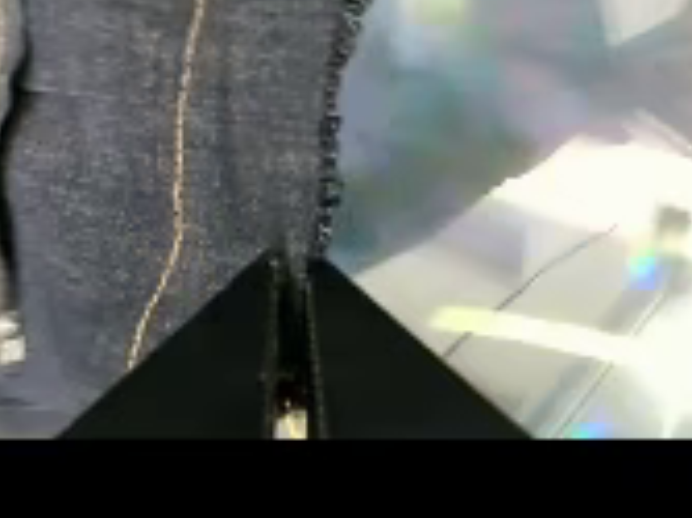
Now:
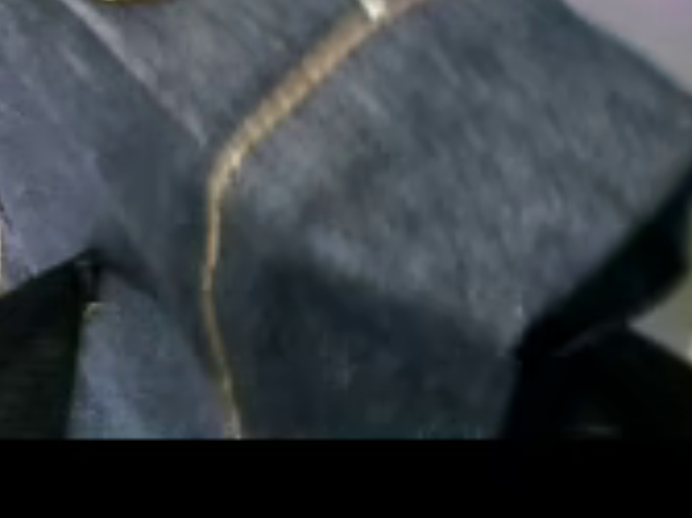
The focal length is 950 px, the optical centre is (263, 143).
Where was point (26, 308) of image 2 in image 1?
on the gripper
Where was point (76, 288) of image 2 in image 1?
on the gripper
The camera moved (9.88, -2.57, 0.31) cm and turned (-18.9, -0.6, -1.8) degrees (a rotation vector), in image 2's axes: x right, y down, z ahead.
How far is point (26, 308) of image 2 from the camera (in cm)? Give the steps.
In image 1: it moves with the camera, so can't triangulate
Depth ≈ 13.9 cm
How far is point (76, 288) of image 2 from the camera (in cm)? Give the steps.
In image 1: it moves with the camera, so can't triangulate
Depth ≈ 15.4 cm
